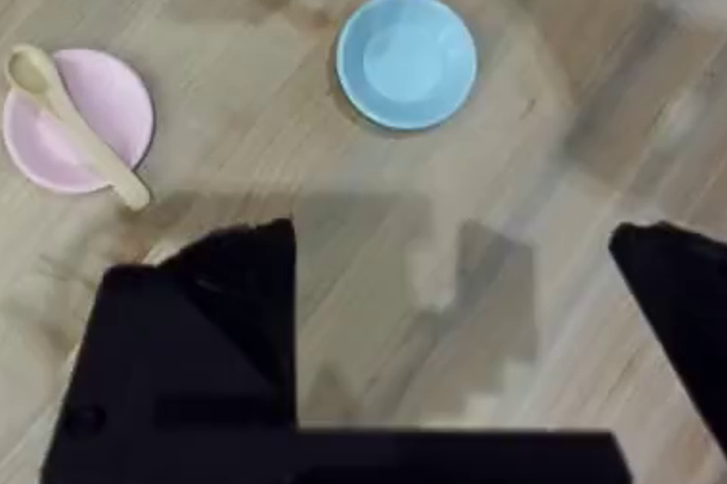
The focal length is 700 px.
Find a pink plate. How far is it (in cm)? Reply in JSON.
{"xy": [108, 92], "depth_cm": 38.2}
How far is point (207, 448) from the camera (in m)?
0.10
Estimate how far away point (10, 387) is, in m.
0.37
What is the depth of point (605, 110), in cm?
40.6
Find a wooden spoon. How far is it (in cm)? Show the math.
Location: (31, 73)
Opposite edges: (13, 54), (150, 193)
Span in pixels = sqrt((150 - 13)^2 + (193 - 54)^2) = 195 px
Actual span ≈ 10.6 cm
Distance = focal length * actual span / span in pixels = 700 * 10.6 / 195 = 38.1 cm
